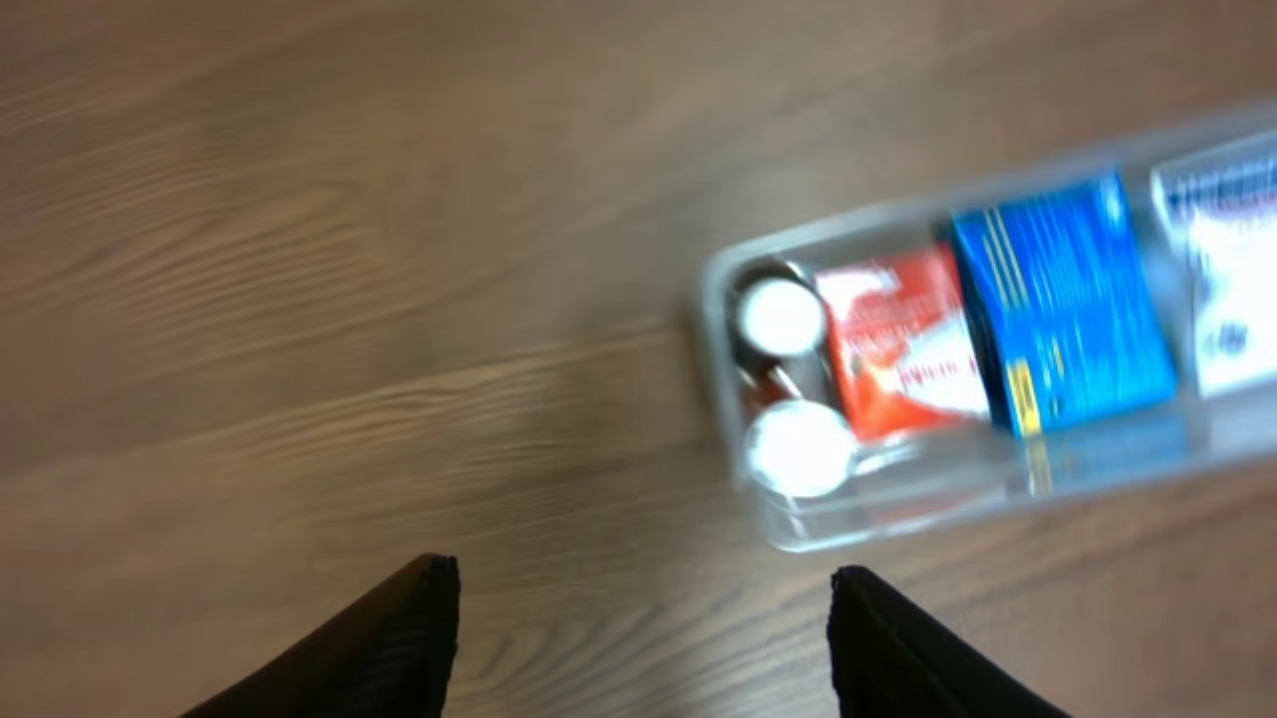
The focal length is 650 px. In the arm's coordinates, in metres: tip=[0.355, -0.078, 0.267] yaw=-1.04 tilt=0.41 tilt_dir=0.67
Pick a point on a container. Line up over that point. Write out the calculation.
Container: pixel (960, 471)
Going straight down, the gripper lands at: (668, 394)
Gap right in the picture ≈ 0.165 m
Gap up in the picture ≈ -0.041 m
Picture right, in the arm's axes = (cos(yaw), sin(yaw)) = (cos(-1.04), sin(-1.04)) = (0.506, -0.862)
Picture up, in the arm's axes = (-sin(yaw), cos(yaw)) = (0.862, 0.506)
Move = gap right * picture right + gap up * picture up = 0.165 * (0.506, -0.862) + (-0.041) * (0.862, 0.506) = (0.048, -0.163) m
Target = tip + move = (0.355, -0.078) + (0.048, -0.163) = (0.403, -0.241) m
Distance to move = sqrt(0.048^2 + (-0.163)^2) = 0.170 m
Lined up already (within 0.02 m)? 0.170 >= 0.02, so no
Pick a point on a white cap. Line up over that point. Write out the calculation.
White cap: pixel (783, 310)
Going straight down, the gripper lands at: (668, 394)
Gap right in the picture ≈ 0.045 m
Gap up in the picture ≈ 0.045 m
Picture right, in the arm's axes = (cos(yaw), sin(yaw)) = (cos(-1.04), sin(-1.04)) = (0.506, -0.862)
Picture up, in the arm's axes = (-sin(yaw), cos(yaw)) = (0.862, 0.506)
Move = gap right * picture right + gap up * picture up = 0.045 * (0.506, -0.862) + 0.045 * (0.862, 0.506) = (0.062, -0.016) m
Target = tip + move = (0.355, -0.078) + (0.062, -0.016) = (0.417, -0.094) m
Distance to move = sqrt(0.062^2 + (-0.016)^2) = 0.064 m
Lined up already (within 0.02 m)? 0.064 >= 0.02, so no
